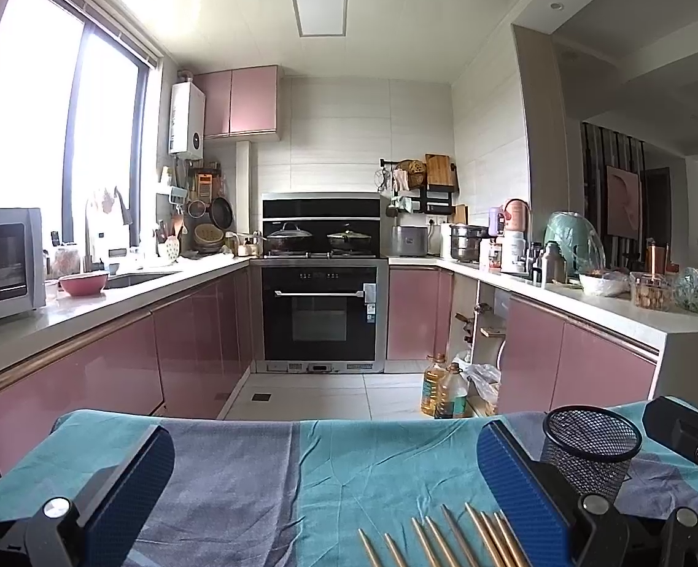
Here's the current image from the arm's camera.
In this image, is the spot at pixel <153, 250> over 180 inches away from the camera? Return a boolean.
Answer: False
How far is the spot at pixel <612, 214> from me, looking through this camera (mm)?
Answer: It's roughly 2990 millimetres from the lens.
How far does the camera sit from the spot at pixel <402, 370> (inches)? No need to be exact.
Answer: 100 inches, roughly.
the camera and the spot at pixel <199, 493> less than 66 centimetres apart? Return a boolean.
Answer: True
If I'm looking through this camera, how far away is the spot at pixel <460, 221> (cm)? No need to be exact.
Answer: Around 279 centimetres.
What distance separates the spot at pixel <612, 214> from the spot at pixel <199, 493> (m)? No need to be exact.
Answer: I get 3.93 metres.
